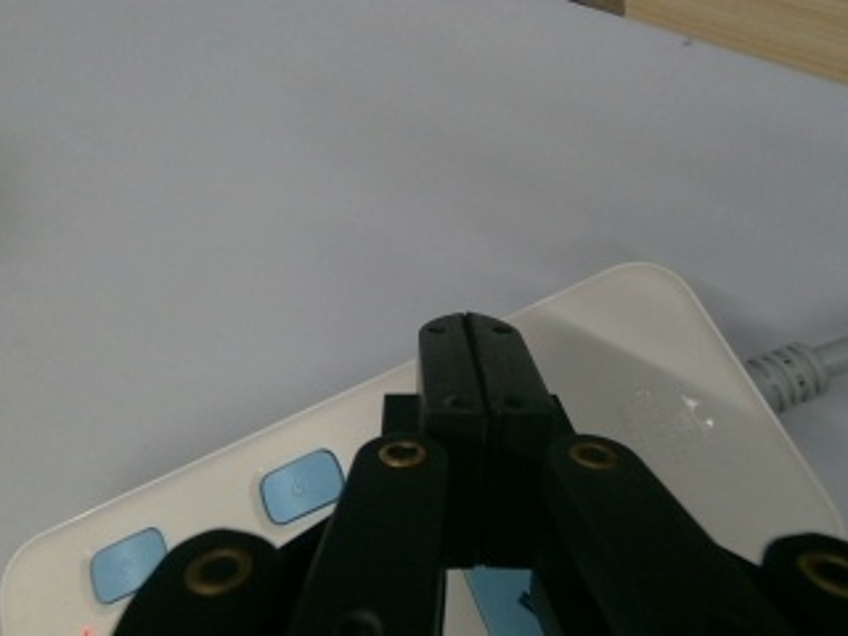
Prompt: Suppose the picture is mirrored top-to-bottom. Is the blue button near (300, 486) then to the right or left of the white power strip near (642, 369)?
A. right
B. left
Response: B.

Prompt: Moving the center of a region of interest from the blue button near (300, 486) over to the white power strip near (642, 369), is the horizontal move to the left or right?
A. left
B. right
Response: B.

